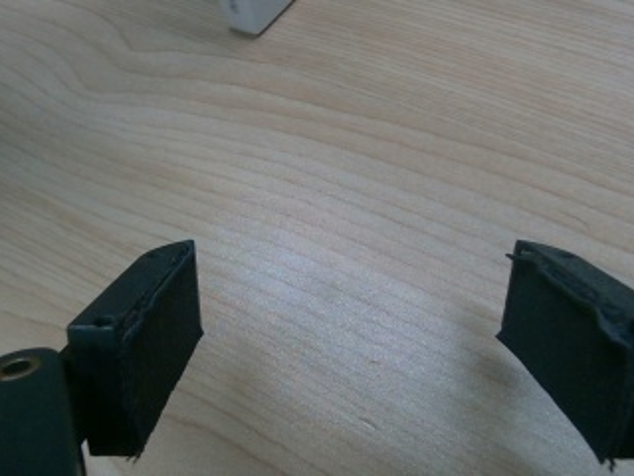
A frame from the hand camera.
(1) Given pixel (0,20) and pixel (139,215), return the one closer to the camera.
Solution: pixel (139,215)
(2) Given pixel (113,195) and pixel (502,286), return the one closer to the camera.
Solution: pixel (502,286)
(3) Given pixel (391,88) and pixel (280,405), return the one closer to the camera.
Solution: pixel (280,405)
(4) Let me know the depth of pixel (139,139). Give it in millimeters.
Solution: 157
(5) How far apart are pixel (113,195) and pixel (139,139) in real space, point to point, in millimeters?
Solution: 24
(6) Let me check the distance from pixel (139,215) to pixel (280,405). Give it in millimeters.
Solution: 78
